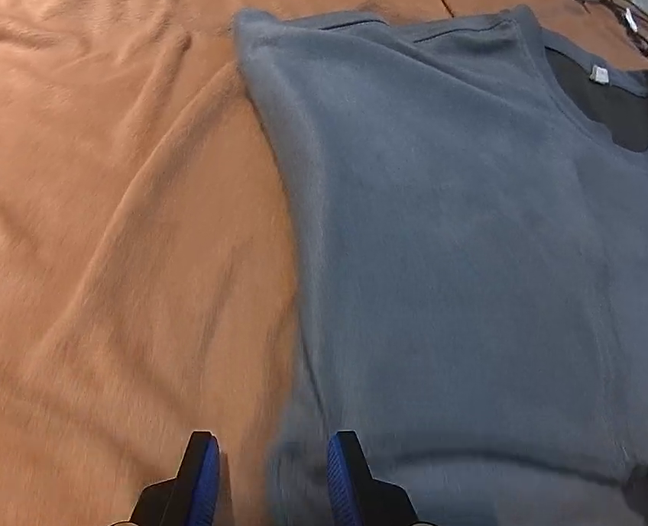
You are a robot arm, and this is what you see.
Camera-to-surface at (61, 230) range, in inches? Format: JSON -> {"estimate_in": 5.7}
How far apart, point to point, are the surface at (349, 514) and the surface at (555, 288), in inches? Format: JSON -> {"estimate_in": 5.6}
Could you estimate how far the surface at (377, 358) is from the camera, in inches? Format: JSON -> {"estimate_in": 5.5}
Which object lies further away from the lens, the surface at (349, 514) or the surface at (555, 288)? Format: JSON -> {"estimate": "surface at (555, 288)"}
What's the range from the camera to the surface at (559, 448), in inches? Format: JSON -> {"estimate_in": 5.6}
